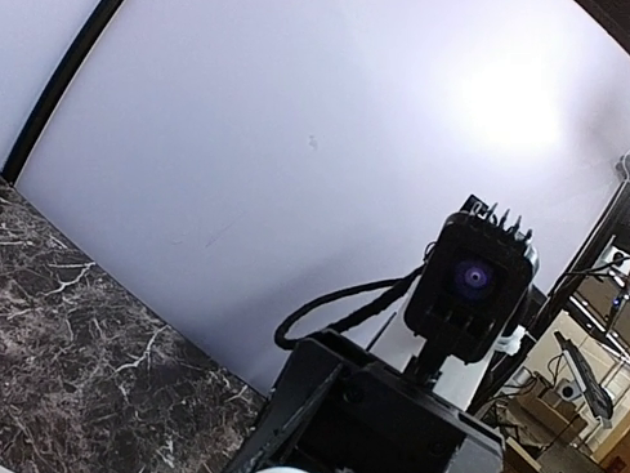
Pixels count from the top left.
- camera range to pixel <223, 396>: 24.9 inches.
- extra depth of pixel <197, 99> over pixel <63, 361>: 11.9 inches.
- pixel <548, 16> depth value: 27.0 inches.
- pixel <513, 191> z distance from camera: 28.3 inches.
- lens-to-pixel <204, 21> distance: 29.1 inches.
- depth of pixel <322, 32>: 28.5 inches.
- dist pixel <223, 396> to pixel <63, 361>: 10.2 inches.
